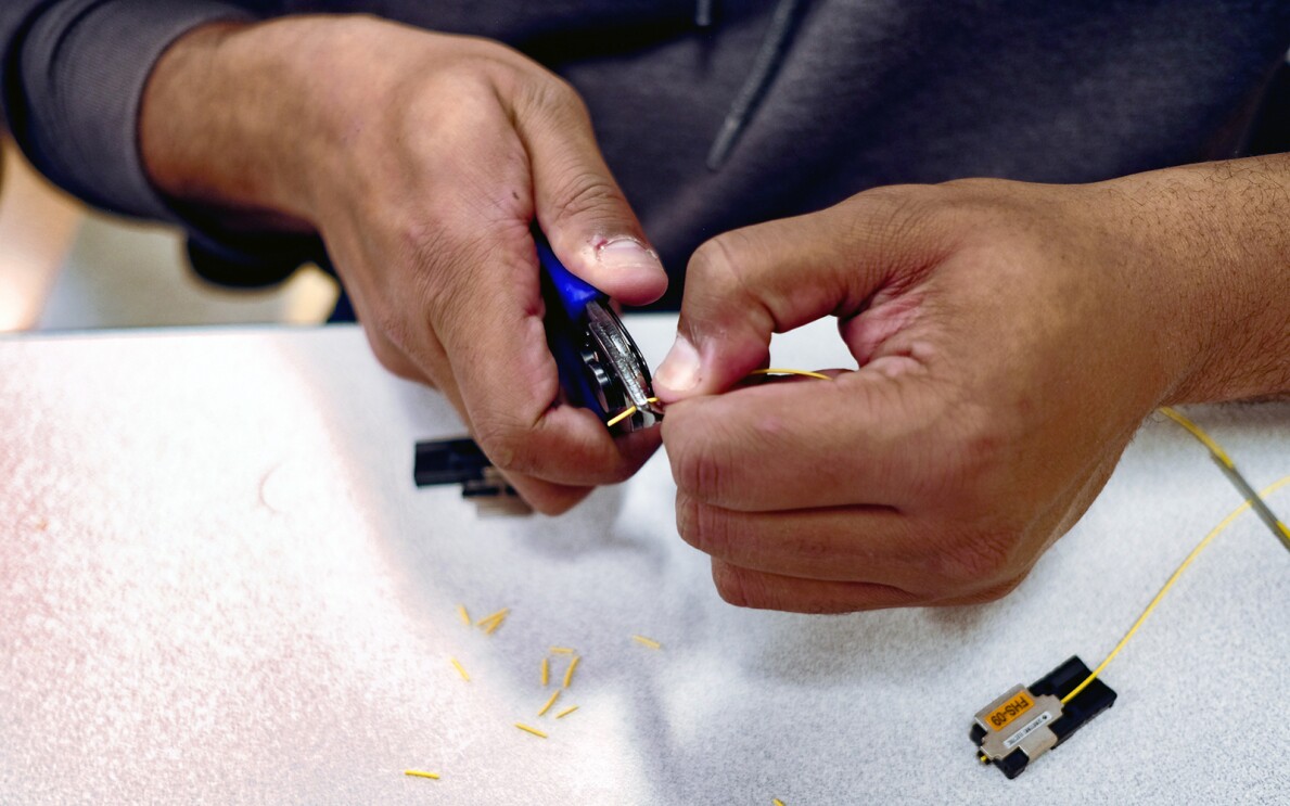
- est. length of the black connector clip located at (1037, 717): 39 mm
- required jaw opening for the black connector clip located at (1037, 717): 19 mm
- depth reading for the black connector clip located at (1037, 717): 248 mm
